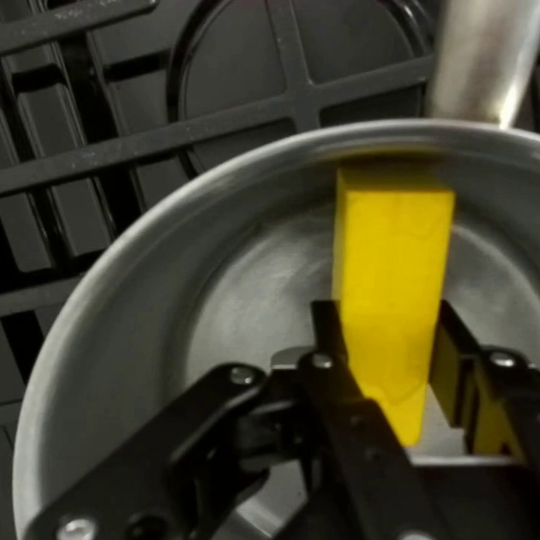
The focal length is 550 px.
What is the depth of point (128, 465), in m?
0.093
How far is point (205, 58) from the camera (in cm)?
24.0
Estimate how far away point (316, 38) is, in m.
0.234
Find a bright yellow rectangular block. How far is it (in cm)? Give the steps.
Location: (396, 203)
Opposite edges: (338, 301), (438, 306)
Apparent size = √((438 − 338)² + (306 − 301)²) = 100 px
Actual size ≈ 2.9 cm
Depth = focal length × actual size ÷ apparent size = 550 × 2.9 ÷ 100 = 15.9 cm
